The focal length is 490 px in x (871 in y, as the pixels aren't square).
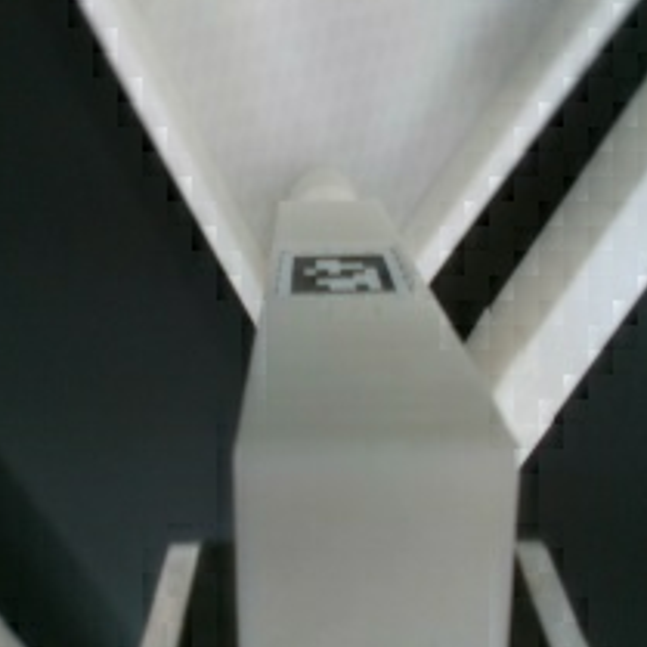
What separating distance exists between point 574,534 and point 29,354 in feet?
0.777

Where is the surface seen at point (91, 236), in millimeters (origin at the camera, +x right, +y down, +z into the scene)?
(-88, -18, 185)

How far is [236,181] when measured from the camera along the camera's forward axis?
0.185m

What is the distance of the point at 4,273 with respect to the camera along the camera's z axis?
0.184 metres

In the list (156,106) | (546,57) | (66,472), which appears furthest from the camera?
(66,472)

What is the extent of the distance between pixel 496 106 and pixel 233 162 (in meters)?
0.099

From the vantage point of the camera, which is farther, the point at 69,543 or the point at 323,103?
the point at 69,543

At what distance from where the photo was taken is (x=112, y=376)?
19.6 cm

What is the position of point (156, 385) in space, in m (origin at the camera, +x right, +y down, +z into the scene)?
(-0.068, 0.014, 0.198)

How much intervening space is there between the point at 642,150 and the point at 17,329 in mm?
231

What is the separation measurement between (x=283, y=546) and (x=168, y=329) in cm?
14.1

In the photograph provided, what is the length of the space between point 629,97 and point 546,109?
1.89 inches

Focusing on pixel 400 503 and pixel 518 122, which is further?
pixel 518 122

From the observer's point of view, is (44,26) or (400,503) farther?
(44,26)

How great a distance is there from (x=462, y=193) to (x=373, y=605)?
12.3 centimetres

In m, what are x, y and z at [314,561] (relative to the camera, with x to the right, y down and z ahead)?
(-0.001, 0.018, 0.067)

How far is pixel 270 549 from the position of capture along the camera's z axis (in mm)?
66

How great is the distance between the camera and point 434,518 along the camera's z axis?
0.219 feet

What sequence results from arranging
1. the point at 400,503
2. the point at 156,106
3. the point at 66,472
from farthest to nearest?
1. the point at 66,472
2. the point at 156,106
3. the point at 400,503

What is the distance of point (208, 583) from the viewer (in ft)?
0.308

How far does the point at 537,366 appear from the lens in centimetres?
17.6

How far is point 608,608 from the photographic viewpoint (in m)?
0.234

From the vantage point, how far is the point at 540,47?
0.593ft
